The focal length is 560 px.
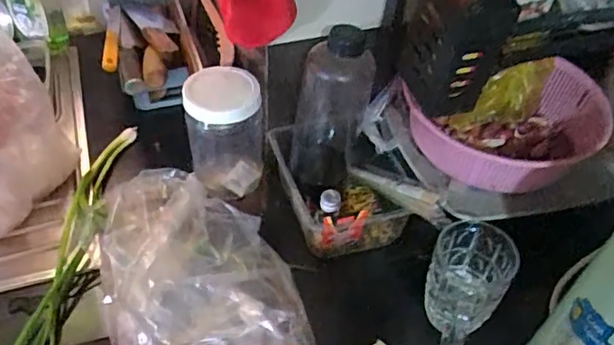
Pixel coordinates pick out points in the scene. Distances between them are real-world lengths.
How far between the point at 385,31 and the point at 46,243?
487mm

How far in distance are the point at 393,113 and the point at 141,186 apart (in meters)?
0.329

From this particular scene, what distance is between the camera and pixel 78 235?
2.189ft

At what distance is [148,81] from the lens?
0.728 metres

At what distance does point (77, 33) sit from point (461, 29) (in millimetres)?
767

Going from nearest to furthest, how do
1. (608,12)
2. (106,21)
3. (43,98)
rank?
(608,12) < (43,98) < (106,21)

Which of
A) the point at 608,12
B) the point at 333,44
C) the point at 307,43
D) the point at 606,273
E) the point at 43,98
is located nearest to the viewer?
the point at 606,273

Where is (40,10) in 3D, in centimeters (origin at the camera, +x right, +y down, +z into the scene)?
(-41.7, -25.3, 88.1)

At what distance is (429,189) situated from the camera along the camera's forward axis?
24.61 inches

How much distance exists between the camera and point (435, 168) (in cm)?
64.9

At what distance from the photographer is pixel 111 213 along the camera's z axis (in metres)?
0.664

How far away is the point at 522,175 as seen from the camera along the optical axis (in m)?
0.576

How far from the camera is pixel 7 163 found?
657mm

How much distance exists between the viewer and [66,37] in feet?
3.204

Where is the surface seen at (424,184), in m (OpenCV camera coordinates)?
(0.133, 0.014, 0.639)

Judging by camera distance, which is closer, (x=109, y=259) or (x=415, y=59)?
(x=415, y=59)

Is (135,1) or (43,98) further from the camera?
(135,1)

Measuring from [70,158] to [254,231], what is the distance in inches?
11.17

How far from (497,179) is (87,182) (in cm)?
50.2

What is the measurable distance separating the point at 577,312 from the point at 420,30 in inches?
10.78

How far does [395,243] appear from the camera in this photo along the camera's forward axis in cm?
69.4

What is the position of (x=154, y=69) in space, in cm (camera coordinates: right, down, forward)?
(-20.1, -13.5, 74.2)

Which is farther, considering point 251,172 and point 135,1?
point 135,1
